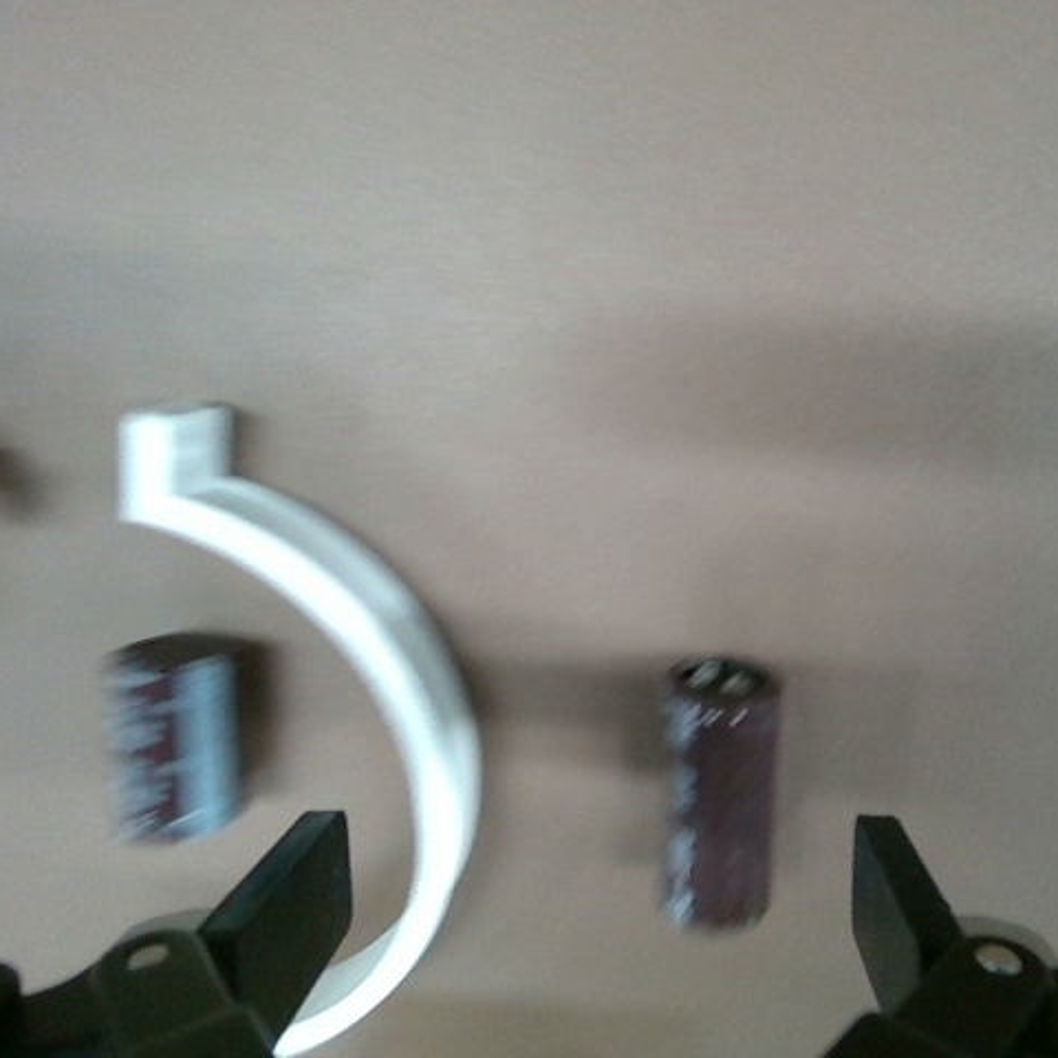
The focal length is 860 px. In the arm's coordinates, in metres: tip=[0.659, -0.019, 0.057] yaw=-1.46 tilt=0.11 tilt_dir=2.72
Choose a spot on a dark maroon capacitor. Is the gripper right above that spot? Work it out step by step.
Dark maroon capacitor: pixel (719, 796)
Spot straight below the gripper: (629, 727)
Offset right in the picture ≈ 0.023 m
Offset up in the picture ≈ -0.008 m
Picture right, in the arm's axes = (cos(yaw), sin(yaw)) = (cos(-1.46), sin(-1.46)) = (0.111, -0.994)
Picture up, in the arm's axes = (-sin(yaw), cos(yaw)) = (0.994, 0.111)
Move = offset right × picture right + offset up × picture up = 0.023 × (0.111, -0.994) + (-0.008) × (0.994, 0.111) = (-0.005, -0.024) m
Goal = tip + move = (0.659, -0.019) + (-0.005, -0.024) = (0.654, -0.043) m
Distance to move = √((-0.005)² + (-0.024)²) = 0.025 m
Lined up (within 0.02 m)? 0.025 ≥ 0.02, so no
